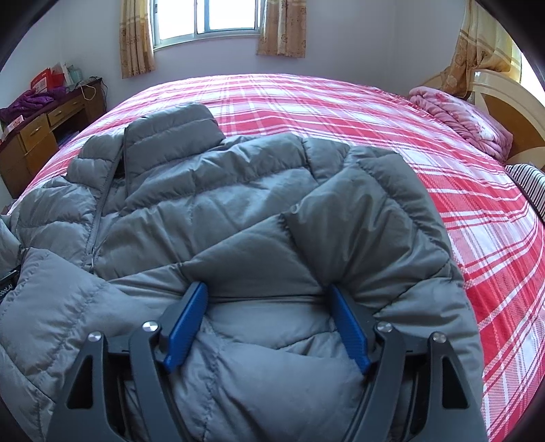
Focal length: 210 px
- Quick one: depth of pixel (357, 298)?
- About 0.096 m from the camera.
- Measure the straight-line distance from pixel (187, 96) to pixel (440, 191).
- About 0.598 m, straight-line.
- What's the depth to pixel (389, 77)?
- Depth: 1.315 m.
